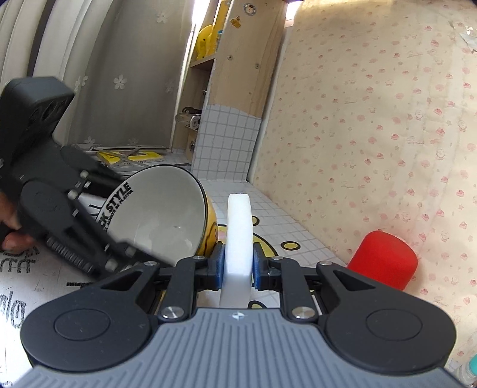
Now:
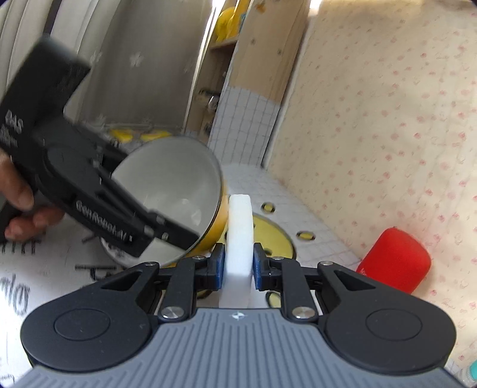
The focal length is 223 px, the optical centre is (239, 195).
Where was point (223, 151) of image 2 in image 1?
[207, 168]
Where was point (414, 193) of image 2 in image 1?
[395, 194]
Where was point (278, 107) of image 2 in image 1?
[259, 122]
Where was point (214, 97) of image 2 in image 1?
[194, 116]
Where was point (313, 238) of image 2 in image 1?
[297, 247]
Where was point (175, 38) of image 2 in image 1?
[156, 59]
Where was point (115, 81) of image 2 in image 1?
[100, 104]
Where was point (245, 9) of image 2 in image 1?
[221, 25]
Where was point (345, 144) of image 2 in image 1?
[325, 152]
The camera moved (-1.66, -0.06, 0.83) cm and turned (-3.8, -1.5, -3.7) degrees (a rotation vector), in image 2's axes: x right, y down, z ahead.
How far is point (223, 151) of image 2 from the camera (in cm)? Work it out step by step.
In image 1: (207, 168)
Lens distortion: small
Without the rotation = (207, 168) rotated by (3.8, 1.5, 3.7) degrees = (215, 151)
Parallax in x = 215 - 223 = -8 px, too small to triangulate
Depth by eye ≈ 44.7 cm
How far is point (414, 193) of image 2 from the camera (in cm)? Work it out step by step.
In image 1: (395, 194)
Lens distortion: too large to triangulate
Depth by eye ≈ 21.4 cm
